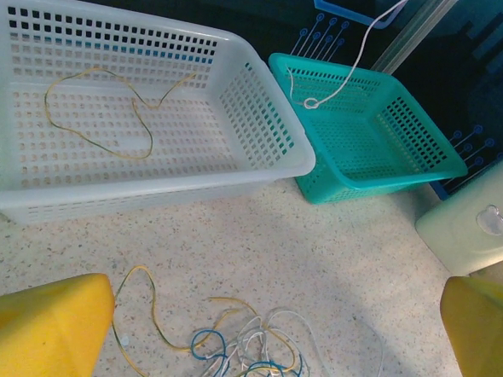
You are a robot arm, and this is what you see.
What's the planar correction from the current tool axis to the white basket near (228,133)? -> Left: 0.073 m / down: 0.106 m
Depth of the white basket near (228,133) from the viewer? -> Approx. 0.507 m
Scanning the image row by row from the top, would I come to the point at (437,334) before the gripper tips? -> No
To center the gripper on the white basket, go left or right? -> Left
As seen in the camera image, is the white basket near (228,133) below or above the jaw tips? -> Above
